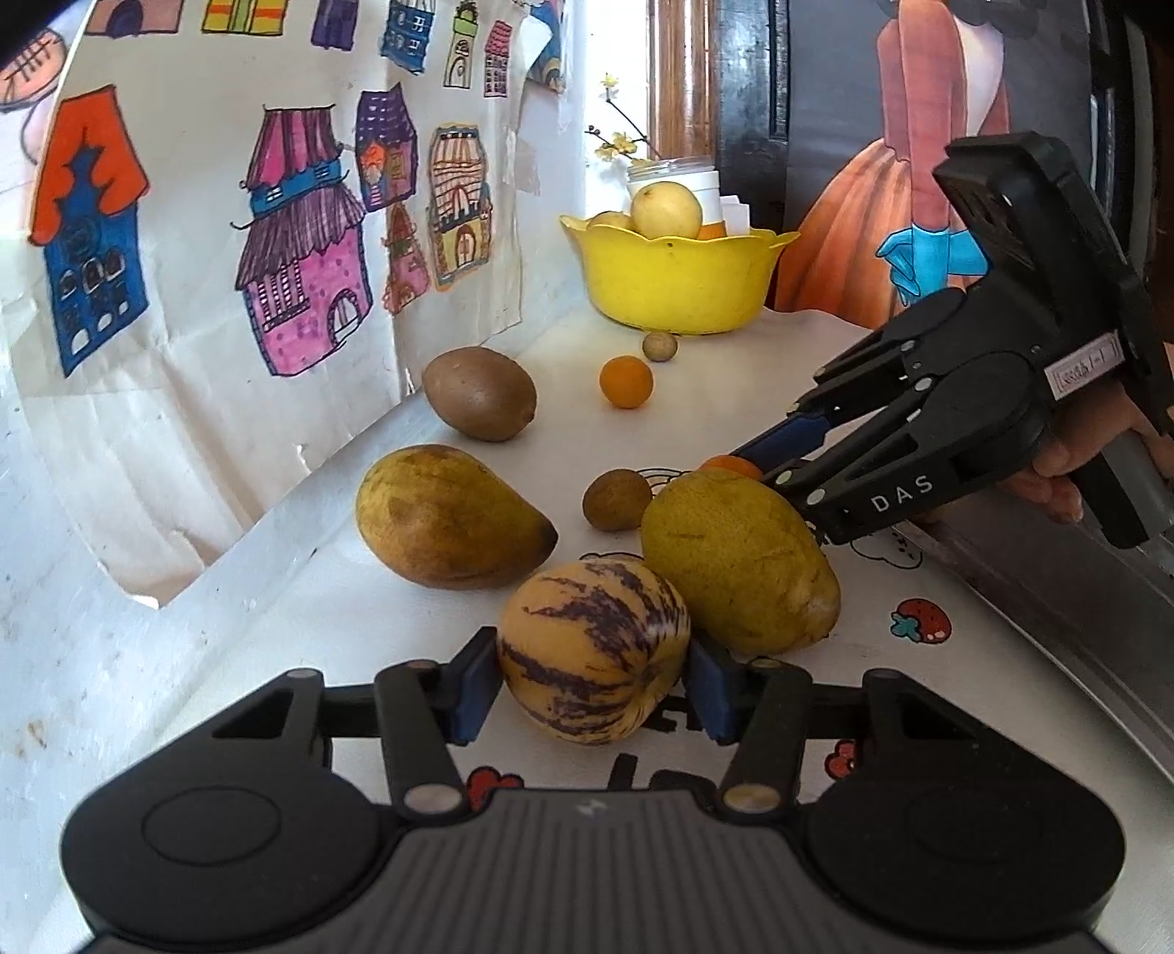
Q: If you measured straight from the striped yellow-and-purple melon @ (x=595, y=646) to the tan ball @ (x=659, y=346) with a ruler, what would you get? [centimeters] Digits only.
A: 33.5
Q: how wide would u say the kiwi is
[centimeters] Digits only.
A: 6.3
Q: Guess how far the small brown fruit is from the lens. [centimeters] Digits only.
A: 22.7
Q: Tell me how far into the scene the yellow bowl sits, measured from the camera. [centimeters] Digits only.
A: 41.3
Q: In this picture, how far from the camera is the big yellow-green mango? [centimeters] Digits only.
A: 15.1
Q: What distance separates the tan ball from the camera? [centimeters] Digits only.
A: 41.1
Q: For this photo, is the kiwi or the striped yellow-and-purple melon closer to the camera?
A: striped yellow-and-purple melon
